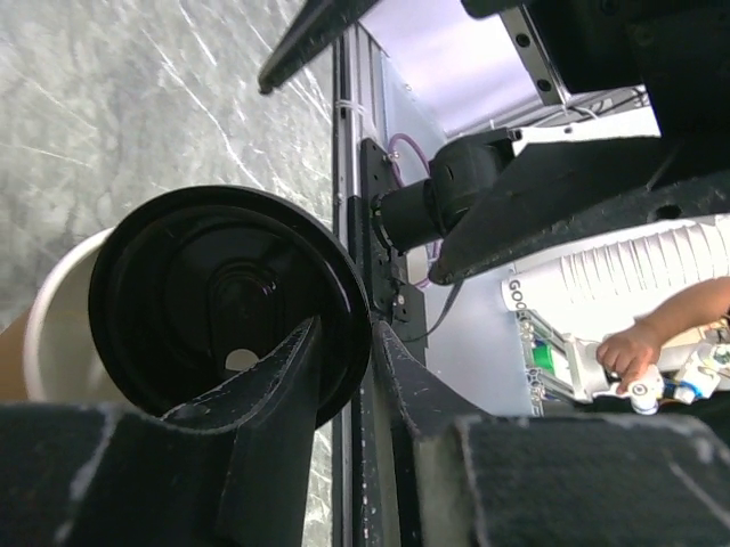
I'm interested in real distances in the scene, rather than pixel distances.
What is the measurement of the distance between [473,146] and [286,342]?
316 mm

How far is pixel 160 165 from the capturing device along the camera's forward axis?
270 mm

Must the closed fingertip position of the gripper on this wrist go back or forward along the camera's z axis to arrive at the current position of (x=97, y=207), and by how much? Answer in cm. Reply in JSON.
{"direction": "forward", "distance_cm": 8.2}

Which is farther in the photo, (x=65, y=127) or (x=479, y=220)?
(x=65, y=127)

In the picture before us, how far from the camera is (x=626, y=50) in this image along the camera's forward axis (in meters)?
0.143

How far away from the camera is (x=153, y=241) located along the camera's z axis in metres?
0.139

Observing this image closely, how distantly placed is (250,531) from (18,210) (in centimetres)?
20.8

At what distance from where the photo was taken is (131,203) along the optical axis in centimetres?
24.7

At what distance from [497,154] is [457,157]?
34 millimetres

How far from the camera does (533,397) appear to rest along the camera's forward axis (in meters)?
0.777

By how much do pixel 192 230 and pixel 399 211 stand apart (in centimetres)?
30.9

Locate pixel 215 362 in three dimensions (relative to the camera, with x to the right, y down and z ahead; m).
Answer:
(-0.054, 0.032, 0.163)

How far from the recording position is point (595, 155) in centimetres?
15.6

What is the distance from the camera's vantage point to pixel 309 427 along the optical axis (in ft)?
0.331

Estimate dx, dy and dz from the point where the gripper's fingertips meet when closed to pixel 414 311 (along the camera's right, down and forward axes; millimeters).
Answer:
(61, 20, 330)

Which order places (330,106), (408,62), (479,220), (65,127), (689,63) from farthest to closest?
1. (408,62)
2. (330,106)
3. (65,127)
4. (479,220)
5. (689,63)

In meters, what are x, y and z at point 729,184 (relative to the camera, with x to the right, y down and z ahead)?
(0.105, -0.027, 0.127)

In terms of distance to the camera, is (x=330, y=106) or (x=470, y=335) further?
(x=470, y=335)

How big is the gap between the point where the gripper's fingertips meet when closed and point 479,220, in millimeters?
69

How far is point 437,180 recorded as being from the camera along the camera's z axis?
405mm

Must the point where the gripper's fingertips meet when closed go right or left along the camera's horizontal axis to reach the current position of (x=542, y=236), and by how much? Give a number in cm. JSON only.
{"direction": "right", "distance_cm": 6.6}

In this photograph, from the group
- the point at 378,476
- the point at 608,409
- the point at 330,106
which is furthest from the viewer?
the point at 608,409

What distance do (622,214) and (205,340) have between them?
0.148 m

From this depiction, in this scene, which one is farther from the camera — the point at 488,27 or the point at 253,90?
the point at 488,27

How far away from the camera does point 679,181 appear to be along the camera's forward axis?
130 millimetres

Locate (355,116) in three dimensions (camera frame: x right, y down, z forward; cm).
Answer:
(-0.9, -17.7, 49.5)

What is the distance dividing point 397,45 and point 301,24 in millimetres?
559
